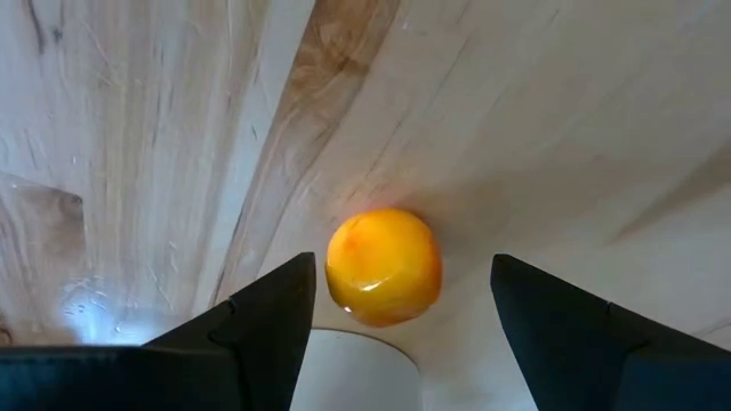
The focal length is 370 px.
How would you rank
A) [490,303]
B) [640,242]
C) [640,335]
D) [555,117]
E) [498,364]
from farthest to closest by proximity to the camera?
[498,364] > [490,303] > [640,242] > [555,117] > [640,335]

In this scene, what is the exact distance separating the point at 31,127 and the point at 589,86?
0.436ft

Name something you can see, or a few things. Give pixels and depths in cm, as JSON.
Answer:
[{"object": "orange fruit", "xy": [384, 266], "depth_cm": 9.0}]

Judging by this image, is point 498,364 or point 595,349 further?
point 498,364

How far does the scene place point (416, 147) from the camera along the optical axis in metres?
0.092

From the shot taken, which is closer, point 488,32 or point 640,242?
point 488,32

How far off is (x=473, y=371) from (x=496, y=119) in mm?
137

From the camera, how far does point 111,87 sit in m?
0.083

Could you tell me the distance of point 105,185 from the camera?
0.104 metres

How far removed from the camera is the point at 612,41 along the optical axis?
0.239 feet

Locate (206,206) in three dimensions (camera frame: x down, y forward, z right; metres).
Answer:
(-0.001, 0.108, -0.047)

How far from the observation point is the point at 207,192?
104mm

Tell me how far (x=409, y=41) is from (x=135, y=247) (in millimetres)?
109

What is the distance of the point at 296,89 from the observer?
0.082 meters

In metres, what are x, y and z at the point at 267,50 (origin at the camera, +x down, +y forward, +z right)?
(-0.033, 0.077, -0.021)

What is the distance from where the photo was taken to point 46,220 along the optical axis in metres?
0.115

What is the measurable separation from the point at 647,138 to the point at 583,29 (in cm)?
3.5

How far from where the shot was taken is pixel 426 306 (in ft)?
0.315
